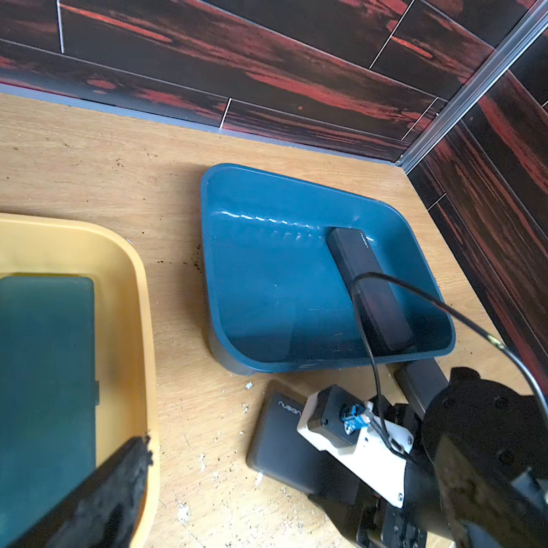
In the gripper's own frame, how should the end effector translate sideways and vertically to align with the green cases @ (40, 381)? Left: 18.7cm / down: 8.5cm
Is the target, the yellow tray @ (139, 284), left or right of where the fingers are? Left
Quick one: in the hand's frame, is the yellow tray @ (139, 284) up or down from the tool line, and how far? Down: 3.6cm
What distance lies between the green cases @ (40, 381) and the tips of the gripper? 23.4cm
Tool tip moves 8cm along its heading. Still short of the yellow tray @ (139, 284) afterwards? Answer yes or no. Yes
